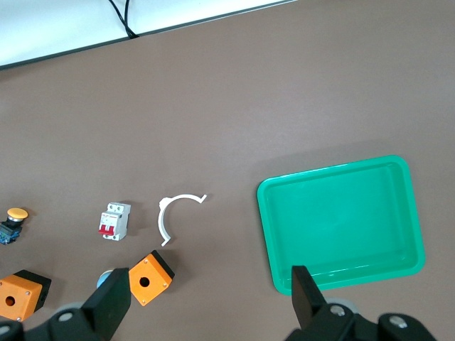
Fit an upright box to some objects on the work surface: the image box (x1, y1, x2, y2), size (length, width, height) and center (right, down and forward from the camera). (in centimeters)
white circuit breaker: [98, 202, 131, 241]; [7.8, 4.4, 6.1]; [-24.9, 11.2, 61.4] cm
white curved plastic part: [158, 194, 207, 247]; [14.6, 7.2, 2.0]; [-12.3, 9.3, 62.8] cm

